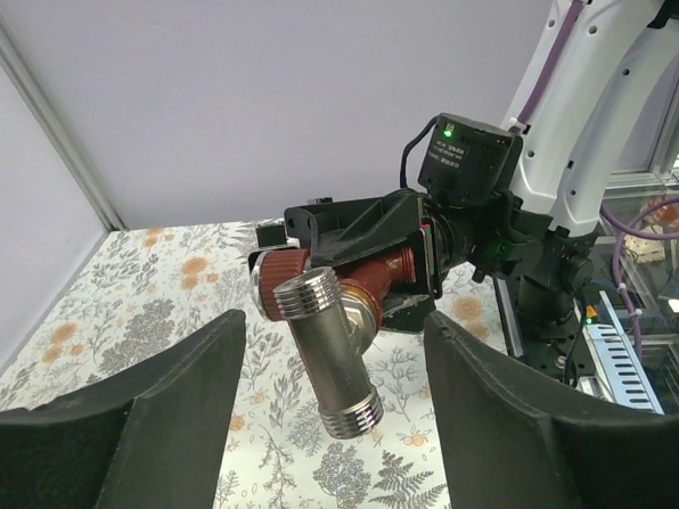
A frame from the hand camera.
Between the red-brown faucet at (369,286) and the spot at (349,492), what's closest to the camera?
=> The red-brown faucet at (369,286)
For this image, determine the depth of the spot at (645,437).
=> 4.4 centimeters
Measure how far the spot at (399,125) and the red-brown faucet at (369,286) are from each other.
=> 58.9 centimeters
